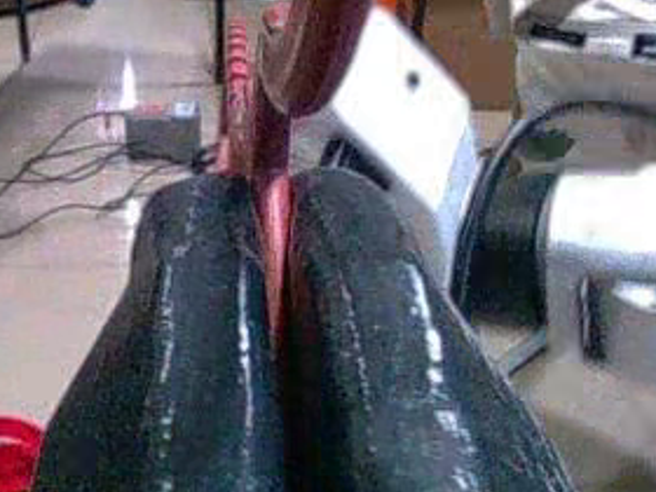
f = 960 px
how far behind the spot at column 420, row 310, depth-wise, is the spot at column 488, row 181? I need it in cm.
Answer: approx. 20.9 cm
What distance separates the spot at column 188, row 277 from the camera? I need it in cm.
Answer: approx. 7.4 cm
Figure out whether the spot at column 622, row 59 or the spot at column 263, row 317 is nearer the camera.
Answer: the spot at column 263, row 317
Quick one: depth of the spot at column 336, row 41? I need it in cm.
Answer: approx. 7.0 cm
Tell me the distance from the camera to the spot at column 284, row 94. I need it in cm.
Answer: approx. 7.7 cm
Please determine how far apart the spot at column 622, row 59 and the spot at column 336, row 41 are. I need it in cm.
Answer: approx. 86.5 cm
